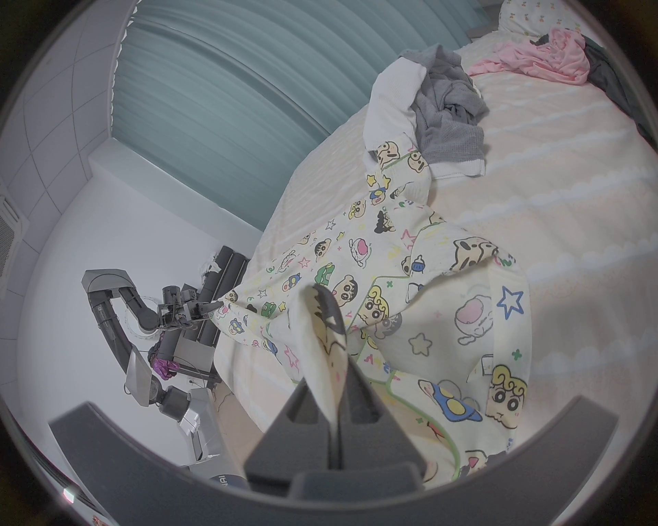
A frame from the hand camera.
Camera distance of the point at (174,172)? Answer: 1.58 meters
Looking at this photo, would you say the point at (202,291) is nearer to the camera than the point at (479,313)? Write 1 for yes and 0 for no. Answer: 0
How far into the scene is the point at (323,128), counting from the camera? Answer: 1.19 meters
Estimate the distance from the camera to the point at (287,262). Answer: 0.46 meters
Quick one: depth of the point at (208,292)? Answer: 1.79 meters
